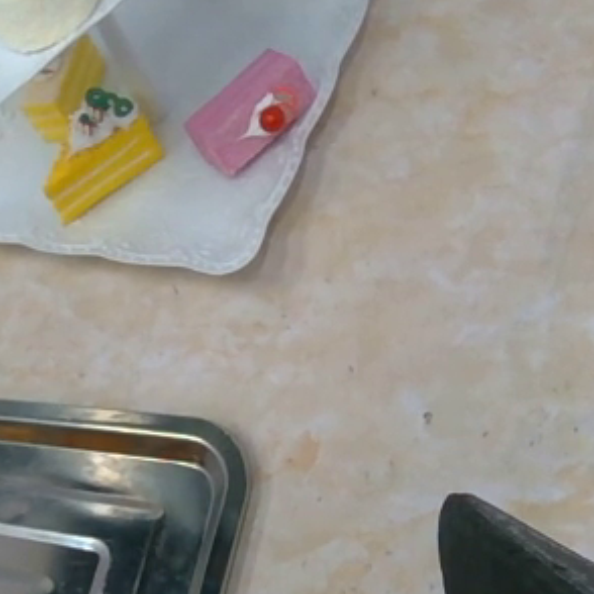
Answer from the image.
**Question:** Is it the yellow pastry near (114,152) or the steel tray near (83,498) that's farther from the camera? Tell me briefly.
**Answer:** I'd go with the yellow pastry.

**Question:** I need the length of the pink pastry near (257,108). Tell me briefly.
**Answer:** 6.8 cm end to end.

**Question:** What does the yellow pastry near (114,152) measure lengthwise? Tell me briefly.
**Answer:** close to 6.5 cm

**Question:** The yellow pastry near (114,152) width? Tell me briefly.
**Answer:** Looks like 4.5 cm.

**Question:** The pink pastry near (257,108) width? Tell me briefly.
**Answer:** Somewhere near 4.0 cm.

**Question:** Please tell me the depth of the pink pastry near (257,108) as seen from the camera. Tell me briefly.
**Answer:** About 46.3 cm.

